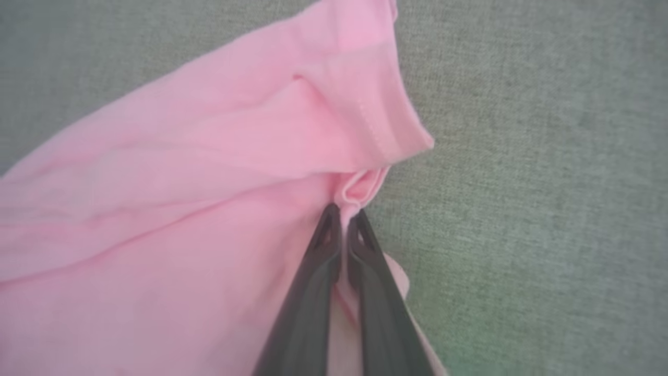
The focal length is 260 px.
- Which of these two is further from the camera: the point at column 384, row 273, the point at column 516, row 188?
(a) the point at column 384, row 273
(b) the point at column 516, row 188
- b
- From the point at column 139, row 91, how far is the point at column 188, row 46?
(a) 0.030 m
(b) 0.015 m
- a
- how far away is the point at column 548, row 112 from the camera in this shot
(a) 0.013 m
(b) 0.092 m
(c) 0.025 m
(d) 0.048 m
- b
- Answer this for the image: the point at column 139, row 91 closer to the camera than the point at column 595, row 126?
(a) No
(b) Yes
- a
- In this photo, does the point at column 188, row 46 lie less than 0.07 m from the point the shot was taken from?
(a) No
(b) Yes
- a
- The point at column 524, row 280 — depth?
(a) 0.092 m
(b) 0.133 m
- a
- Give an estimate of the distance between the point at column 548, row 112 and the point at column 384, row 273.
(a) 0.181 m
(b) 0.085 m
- b
